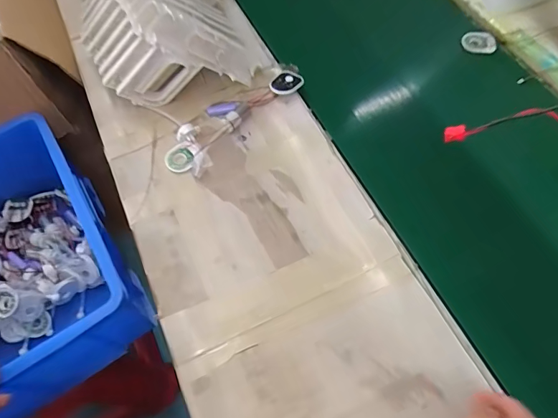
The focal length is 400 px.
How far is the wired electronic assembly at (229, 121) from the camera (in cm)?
68.5
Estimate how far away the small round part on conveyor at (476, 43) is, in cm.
76.4
